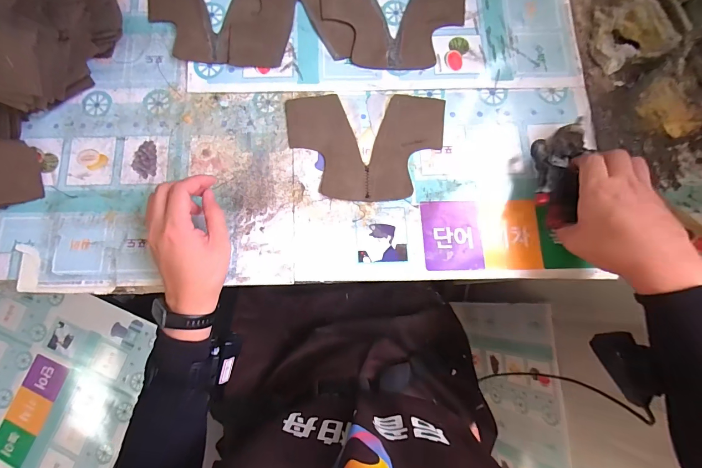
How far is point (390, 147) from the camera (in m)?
0.43
